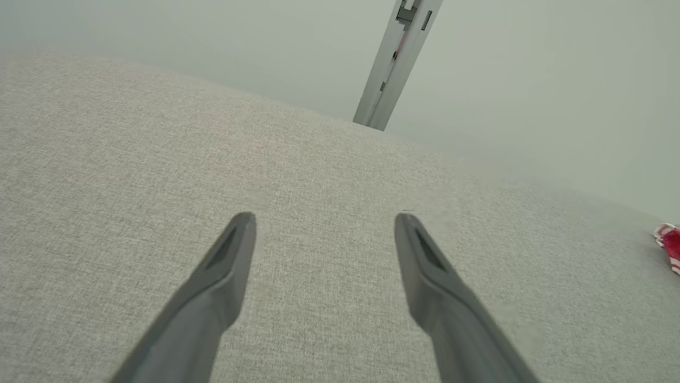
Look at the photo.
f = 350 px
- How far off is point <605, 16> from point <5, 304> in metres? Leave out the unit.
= 0.954
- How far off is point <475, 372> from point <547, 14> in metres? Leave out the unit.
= 0.816
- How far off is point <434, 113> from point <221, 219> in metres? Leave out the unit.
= 0.647
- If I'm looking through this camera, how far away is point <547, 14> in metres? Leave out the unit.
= 0.686
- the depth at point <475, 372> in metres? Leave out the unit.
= 0.062
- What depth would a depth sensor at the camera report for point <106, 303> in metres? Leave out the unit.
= 0.164
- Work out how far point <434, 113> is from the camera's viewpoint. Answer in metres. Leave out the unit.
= 0.778
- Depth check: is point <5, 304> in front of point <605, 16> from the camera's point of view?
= yes
